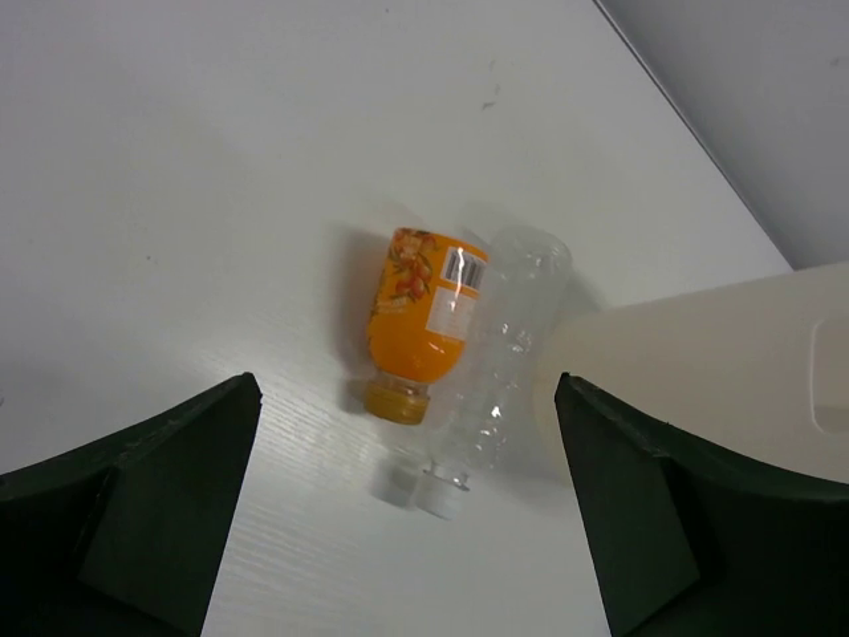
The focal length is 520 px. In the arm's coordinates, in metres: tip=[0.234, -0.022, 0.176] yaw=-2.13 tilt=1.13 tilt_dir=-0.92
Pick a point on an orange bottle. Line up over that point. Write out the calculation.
Orange bottle: pixel (426, 299)
Spot straight below the gripper: (228, 390)
Offset right in the image ≈ 0.090 m
Offset up in the image ≈ 0.050 m
Image right, in the arm's axes = (cos(yaw), sin(yaw)) = (cos(-2.13), sin(-2.13)) = (-0.531, -0.848)
Image up, in the arm's axes = (-sin(yaw), cos(yaw)) = (0.848, -0.531)
Move = offset right × image right + offset up × image up = 0.090 × (-0.531, -0.848) + 0.050 × (0.848, -0.531) = (-0.005, -0.103) m
Goal = tip + move = (0.234, -0.022) + (-0.005, -0.103) = (0.229, -0.125) m
Distance to move = √((-0.005)² + (-0.103)²) = 0.103 m
Already lined up (within 0.02 m)? 0.103 ≥ 0.02, so no
